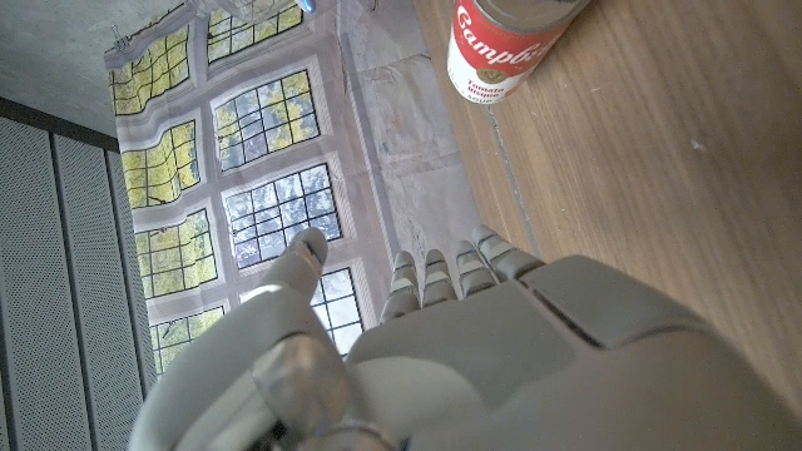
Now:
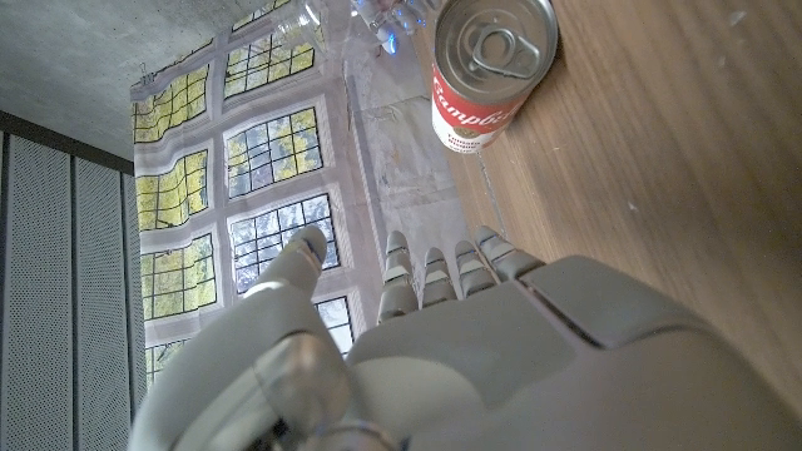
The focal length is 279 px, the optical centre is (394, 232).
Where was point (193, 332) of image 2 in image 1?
[196, 309]
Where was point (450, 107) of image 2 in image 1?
[477, 42]
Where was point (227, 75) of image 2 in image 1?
[209, 37]
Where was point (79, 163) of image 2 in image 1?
[59, 141]
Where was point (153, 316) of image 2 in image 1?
[154, 294]
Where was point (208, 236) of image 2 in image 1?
[203, 211]
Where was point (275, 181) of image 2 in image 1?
[269, 151]
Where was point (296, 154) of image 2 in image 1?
[290, 122]
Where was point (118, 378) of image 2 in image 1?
[125, 357]
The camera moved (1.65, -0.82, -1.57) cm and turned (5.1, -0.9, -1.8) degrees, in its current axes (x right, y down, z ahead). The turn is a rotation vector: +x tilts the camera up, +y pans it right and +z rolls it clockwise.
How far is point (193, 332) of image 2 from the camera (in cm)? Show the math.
Same point in image 1: (196, 309)
Lens distortion: small, but non-square pixels can throw off triangulation
Depth by eye ≈ 72.5 cm
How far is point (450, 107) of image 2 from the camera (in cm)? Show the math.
Same point in image 1: (477, 42)
Lens distortion: small, but non-square pixels can throw off triangulation
Depth by eye ≈ 18.3 cm
